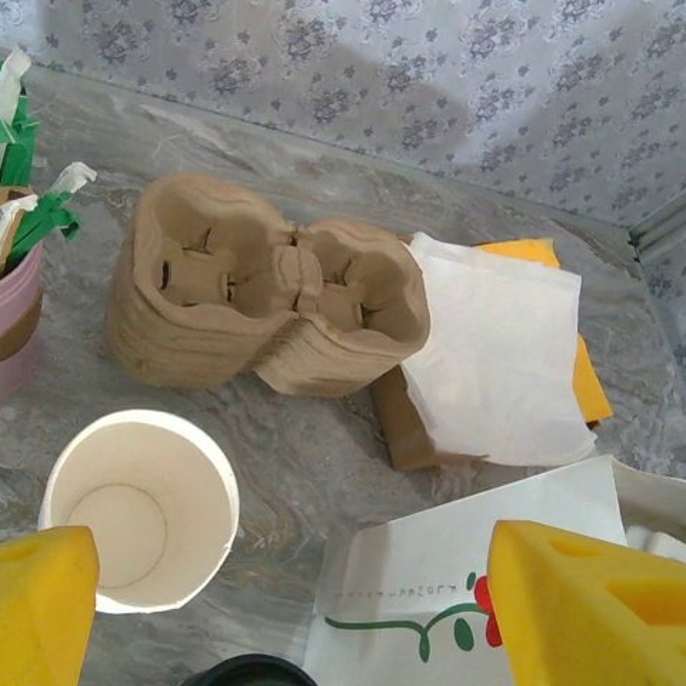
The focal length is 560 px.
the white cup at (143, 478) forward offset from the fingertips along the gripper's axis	7.9 inches
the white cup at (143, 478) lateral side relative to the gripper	Left
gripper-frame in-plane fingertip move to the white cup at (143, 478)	3.5 inches to the left / 5.8 inches down
